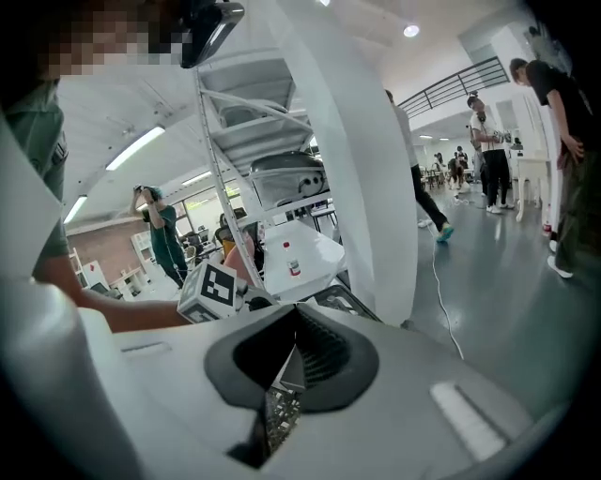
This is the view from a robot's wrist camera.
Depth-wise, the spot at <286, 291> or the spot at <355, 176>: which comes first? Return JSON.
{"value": "spot at <355, 176>"}
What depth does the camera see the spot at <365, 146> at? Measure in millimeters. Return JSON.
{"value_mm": 359}
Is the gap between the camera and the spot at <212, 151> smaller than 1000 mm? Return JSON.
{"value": true}
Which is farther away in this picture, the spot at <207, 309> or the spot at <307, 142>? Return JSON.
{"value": "spot at <307, 142>"}
